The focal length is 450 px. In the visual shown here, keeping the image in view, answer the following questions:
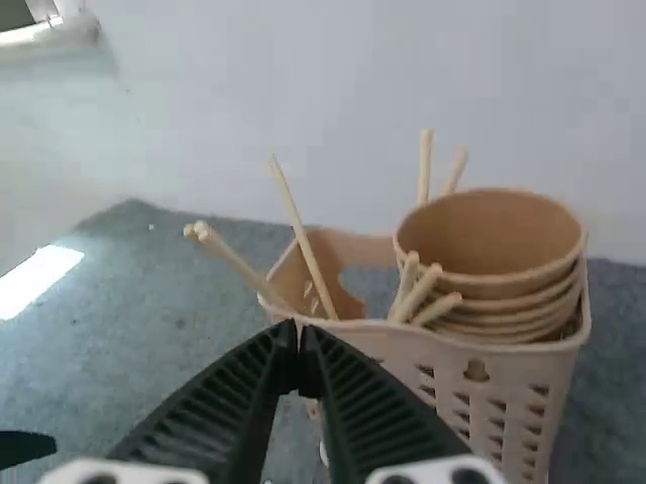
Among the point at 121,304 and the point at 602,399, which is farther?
the point at 121,304

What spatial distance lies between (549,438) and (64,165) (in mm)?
837

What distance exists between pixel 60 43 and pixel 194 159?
0.236 metres

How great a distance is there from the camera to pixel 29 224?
98.0 cm

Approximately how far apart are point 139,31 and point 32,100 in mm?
292

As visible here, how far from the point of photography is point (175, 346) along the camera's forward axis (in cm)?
43.7

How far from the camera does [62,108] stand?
2.305 feet

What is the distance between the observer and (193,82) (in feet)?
1.846

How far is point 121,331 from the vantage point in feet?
1.541

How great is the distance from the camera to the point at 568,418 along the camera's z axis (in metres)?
0.329

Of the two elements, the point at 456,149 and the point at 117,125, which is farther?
the point at 117,125

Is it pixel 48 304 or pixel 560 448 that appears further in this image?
pixel 48 304

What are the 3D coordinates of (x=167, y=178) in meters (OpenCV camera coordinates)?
(-0.250, -0.097, 0.690)

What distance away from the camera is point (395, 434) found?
8.6cm

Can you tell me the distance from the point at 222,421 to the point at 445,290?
0.127 m

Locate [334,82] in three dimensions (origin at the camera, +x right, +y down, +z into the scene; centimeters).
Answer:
(0.2, -16.9, 47.9)

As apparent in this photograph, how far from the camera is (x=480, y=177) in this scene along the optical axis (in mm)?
472
